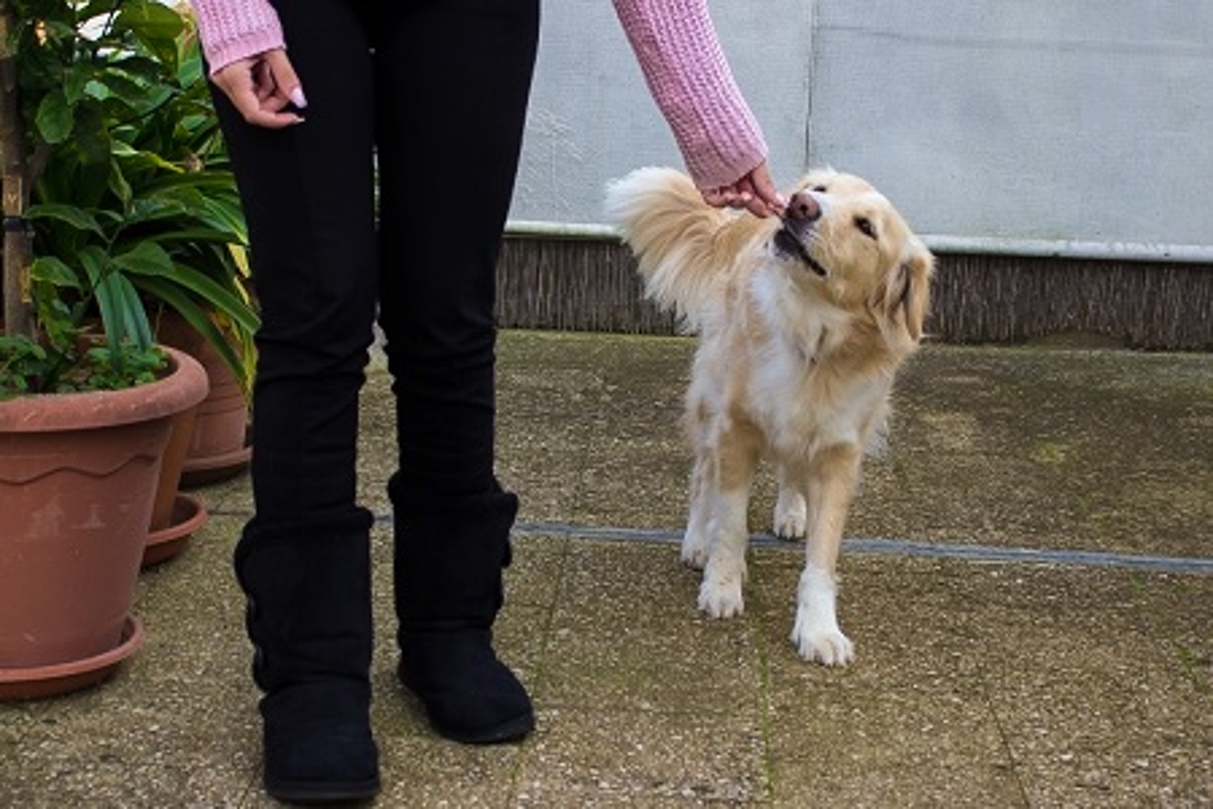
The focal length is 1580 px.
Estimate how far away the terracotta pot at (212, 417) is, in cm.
364.3
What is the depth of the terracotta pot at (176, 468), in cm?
311.7
